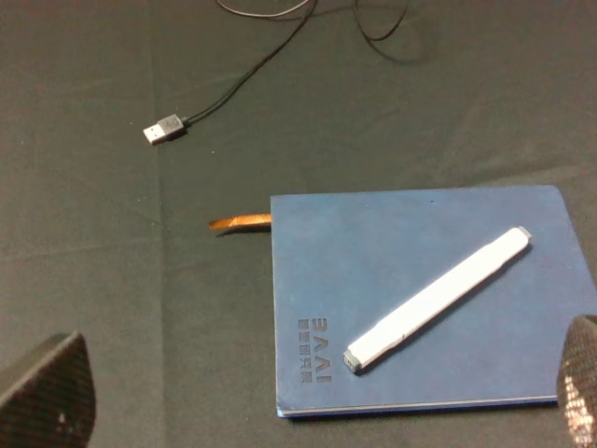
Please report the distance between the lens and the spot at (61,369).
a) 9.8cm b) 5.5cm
a) 9.8cm
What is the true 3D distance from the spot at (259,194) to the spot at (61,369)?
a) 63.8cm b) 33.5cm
b) 33.5cm
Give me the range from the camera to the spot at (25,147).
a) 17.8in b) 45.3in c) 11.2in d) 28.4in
a) 17.8in
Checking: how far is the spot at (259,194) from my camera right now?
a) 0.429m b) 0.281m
a) 0.429m
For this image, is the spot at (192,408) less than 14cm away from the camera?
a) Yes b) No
b) No
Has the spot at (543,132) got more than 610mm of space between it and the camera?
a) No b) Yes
a) No
